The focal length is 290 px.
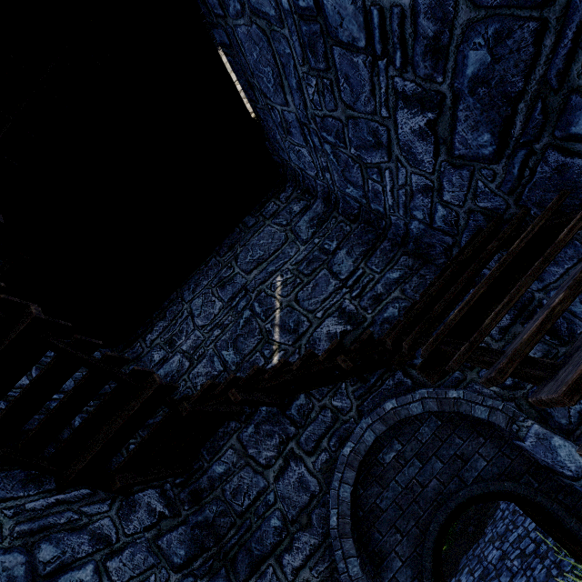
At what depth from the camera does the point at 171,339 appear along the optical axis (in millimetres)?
6617

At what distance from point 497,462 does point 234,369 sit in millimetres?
4544

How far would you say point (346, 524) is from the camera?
13.6ft

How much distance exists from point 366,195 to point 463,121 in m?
2.45

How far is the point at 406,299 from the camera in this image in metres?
5.14

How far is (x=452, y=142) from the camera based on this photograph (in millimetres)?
3033

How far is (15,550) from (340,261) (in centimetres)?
574

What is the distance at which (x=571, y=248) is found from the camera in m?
3.00

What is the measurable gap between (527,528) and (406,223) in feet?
31.5

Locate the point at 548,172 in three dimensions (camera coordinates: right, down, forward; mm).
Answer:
(2267, -1043, 2559)

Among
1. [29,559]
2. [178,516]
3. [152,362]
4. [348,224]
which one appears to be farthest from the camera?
[152,362]

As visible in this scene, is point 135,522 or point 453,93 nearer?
point 453,93

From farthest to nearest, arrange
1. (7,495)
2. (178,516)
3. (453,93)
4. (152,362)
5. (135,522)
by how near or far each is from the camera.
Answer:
(152,362) > (178,516) > (135,522) > (7,495) > (453,93)

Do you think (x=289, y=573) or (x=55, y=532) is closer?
(x=55, y=532)

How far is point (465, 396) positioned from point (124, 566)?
492 cm

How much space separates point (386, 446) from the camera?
4848 millimetres

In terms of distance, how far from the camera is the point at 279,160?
6.87 metres

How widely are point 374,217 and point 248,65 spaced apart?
10.8ft

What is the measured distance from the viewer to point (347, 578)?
3.93m

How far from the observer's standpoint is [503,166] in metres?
2.83

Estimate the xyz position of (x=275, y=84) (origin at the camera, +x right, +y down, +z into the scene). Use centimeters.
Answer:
(-23, -321, 452)

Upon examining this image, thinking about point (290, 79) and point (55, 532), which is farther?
point (290, 79)

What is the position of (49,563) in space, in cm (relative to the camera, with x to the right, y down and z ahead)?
(-248, 280, 299)
